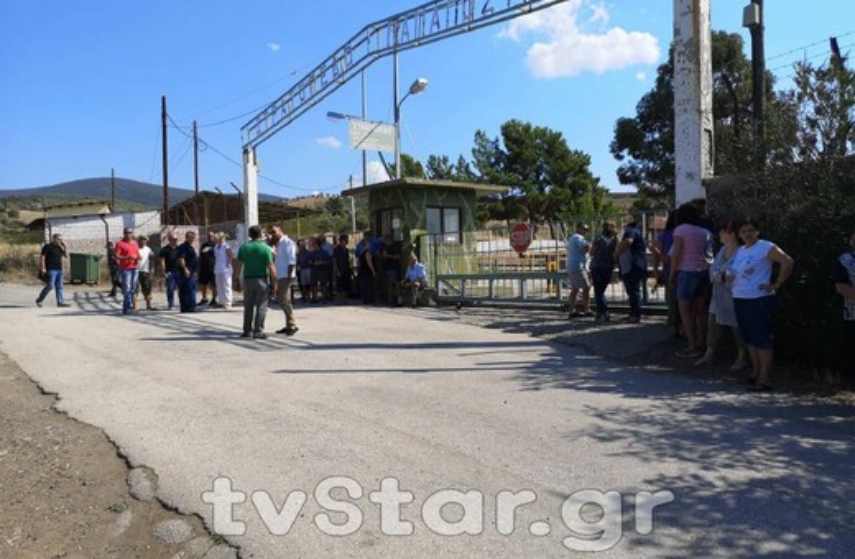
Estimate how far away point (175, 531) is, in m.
3.974
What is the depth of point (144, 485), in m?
4.686
